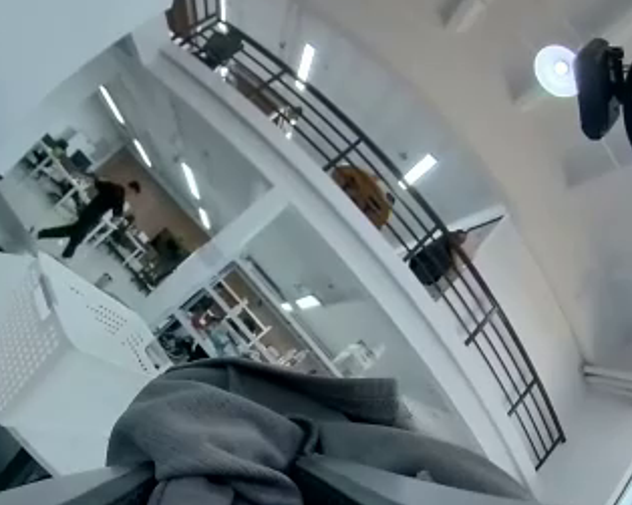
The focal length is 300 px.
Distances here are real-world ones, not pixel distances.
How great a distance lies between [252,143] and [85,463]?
11.111 ft

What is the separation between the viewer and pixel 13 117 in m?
1.036

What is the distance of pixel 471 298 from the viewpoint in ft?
12.853

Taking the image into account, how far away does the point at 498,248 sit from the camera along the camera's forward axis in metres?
4.317

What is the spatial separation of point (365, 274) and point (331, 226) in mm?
619

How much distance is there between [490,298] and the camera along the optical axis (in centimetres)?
385.8

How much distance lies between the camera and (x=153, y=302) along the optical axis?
268.4 cm

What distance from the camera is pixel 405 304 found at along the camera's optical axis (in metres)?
3.345

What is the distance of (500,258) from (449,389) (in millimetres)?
2036

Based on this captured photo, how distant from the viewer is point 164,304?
8.879 ft

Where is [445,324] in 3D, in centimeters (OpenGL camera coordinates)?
(146.8, -75.9, -337.8)

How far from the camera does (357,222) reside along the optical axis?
3330mm

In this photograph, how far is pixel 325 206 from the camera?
3.351 meters

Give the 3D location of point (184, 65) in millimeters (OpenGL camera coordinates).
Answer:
(-1453, 2362, -3303)

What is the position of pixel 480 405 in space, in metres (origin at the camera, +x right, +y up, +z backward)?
(2.077, -1.733, -3.382)

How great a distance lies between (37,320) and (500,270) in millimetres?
4939

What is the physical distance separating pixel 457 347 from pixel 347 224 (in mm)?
1855
